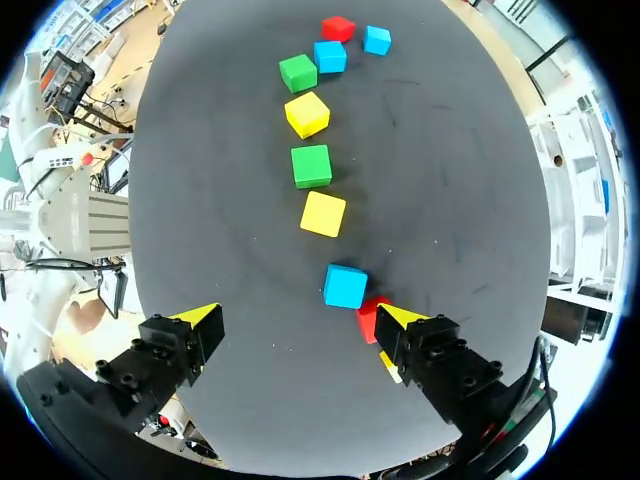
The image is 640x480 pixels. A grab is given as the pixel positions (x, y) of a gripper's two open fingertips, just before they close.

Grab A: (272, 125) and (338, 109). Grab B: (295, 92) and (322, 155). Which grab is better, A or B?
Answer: A

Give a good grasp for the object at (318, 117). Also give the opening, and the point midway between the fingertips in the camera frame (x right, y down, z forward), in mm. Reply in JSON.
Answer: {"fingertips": [[268, 115], [348, 128]], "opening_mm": 81, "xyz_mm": [0, -110, 185]}

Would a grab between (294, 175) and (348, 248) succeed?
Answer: No

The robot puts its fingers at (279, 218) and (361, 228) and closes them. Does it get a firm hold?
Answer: Yes

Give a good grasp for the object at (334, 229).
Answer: [[293, 226], [352, 210]]

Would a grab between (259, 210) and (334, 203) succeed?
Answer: No

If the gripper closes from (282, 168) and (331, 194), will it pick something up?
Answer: No

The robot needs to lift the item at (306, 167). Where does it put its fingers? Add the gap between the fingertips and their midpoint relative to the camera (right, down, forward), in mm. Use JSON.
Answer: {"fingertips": [[283, 175], [339, 167]], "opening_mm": 52, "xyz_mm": [4, -56, 185]}

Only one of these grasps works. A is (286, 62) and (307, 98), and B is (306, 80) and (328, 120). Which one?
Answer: A

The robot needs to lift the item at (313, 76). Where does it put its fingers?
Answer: [[276, 86], [320, 71]]

